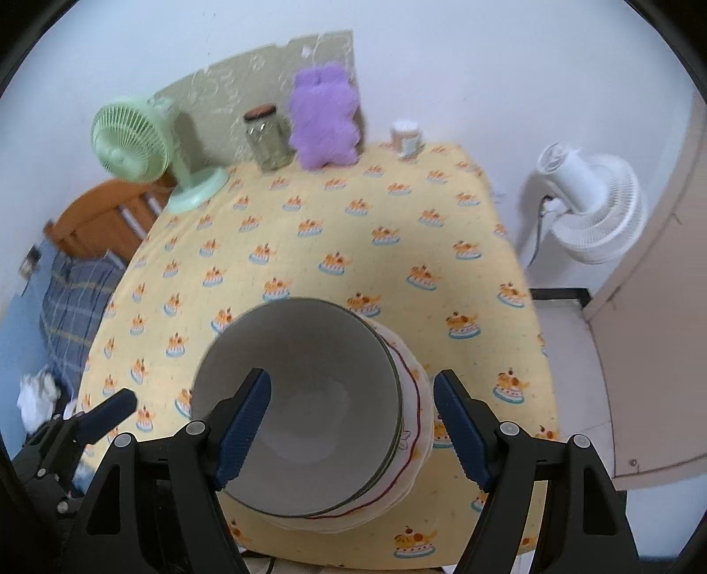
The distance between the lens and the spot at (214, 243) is 42 cm.
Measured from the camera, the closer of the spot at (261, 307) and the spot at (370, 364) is the spot at (370, 364).
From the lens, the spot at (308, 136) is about 44 cm away.
